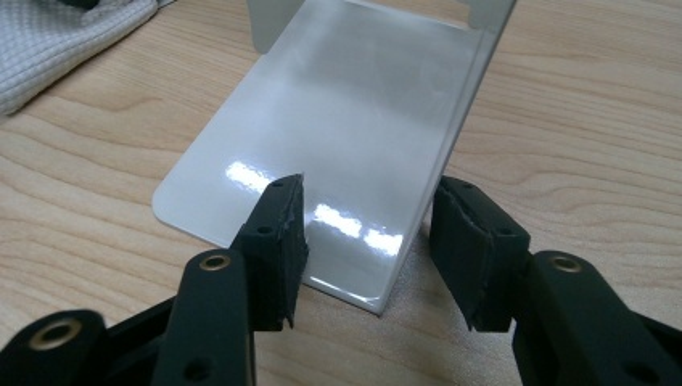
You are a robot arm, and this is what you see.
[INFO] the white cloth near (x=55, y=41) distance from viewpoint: 6 in
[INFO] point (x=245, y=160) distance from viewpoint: 5 in
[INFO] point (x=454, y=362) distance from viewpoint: 4 in
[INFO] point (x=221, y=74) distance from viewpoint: 6 in
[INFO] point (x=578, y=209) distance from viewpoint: 5 in
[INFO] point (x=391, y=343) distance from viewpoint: 4 in
